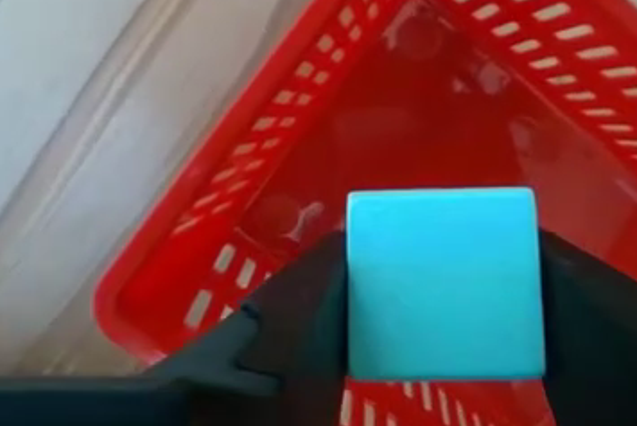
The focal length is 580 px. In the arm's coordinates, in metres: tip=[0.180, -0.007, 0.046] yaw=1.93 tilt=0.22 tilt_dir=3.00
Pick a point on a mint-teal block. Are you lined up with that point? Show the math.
Mint-teal block: at (445, 306)
Where the gripper would land: (442, 259)
Gap right in the picture ≈ -0.004 m
Gap up in the picture ≈ 0.000 m
Picture right, in the arm's axes = (cos(yaw), sin(yaw)) = (cos(1.93), sin(1.93)) = (-0.352, 0.936)
Picture up, in the arm's axes = (-sin(yaw), cos(yaw)) = (-0.936, -0.352)
Move = gap right × picture right + gap up × picture up = -0.004 × (-0.352, 0.936) + 0.000 × (-0.936, -0.352) = (0.001, -0.004) m
Target = tip + move = (0.180, -0.007) + (0.001, -0.004) = (0.181, -0.011) m
Length of the move = √(0.001² + (-0.004)²) = 0.004 m
Lined up (within 0.02 m)? 0.004 < 0.02, so yes
